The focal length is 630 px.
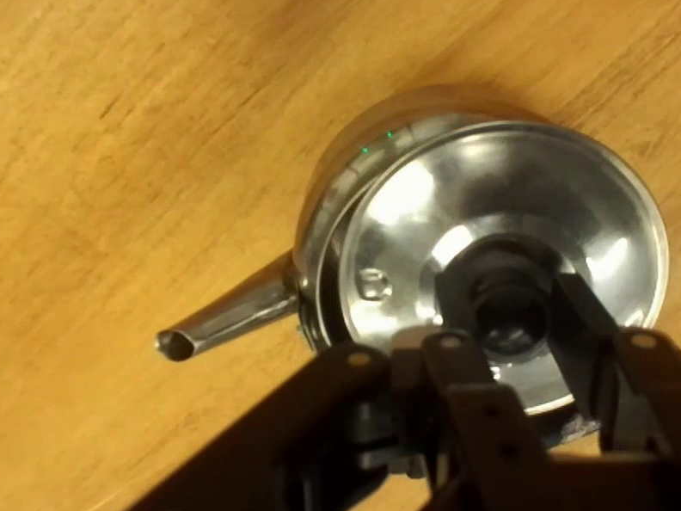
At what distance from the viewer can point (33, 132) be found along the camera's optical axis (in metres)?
0.255

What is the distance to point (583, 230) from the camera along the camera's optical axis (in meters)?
0.169

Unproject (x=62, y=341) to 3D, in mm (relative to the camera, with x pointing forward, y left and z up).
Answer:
(293, 122, -38)

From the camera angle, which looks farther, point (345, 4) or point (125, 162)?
point (125, 162)

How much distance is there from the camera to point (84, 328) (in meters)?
0.290

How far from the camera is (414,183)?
0.559 ft

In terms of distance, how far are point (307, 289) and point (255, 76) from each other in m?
0.096

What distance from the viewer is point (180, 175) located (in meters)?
0.260

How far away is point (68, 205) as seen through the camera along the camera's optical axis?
26.7 centimetres

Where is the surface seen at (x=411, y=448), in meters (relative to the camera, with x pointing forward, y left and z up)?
(0.122, -0.014, -0.037)

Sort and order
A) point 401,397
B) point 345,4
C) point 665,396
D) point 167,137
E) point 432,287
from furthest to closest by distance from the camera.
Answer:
point 167,137 > point 345,4 > point 432,287 > point 401,397 > point 665,396

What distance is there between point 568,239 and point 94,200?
189mm

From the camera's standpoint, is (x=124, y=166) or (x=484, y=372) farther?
(x=124, y=166)

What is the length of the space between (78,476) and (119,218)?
13.9 centimetres

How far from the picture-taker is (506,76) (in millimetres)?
239

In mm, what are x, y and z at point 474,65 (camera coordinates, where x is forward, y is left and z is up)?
(238, -52, 73)

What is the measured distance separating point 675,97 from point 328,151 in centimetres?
14.0

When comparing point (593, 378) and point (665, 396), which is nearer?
point (665, 396)

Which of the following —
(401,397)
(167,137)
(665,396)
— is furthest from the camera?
(167,137)

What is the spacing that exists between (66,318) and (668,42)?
0.899ft

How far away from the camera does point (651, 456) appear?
0.309ft

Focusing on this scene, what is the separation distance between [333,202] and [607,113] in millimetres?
131

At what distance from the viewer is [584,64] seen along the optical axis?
23.6cm
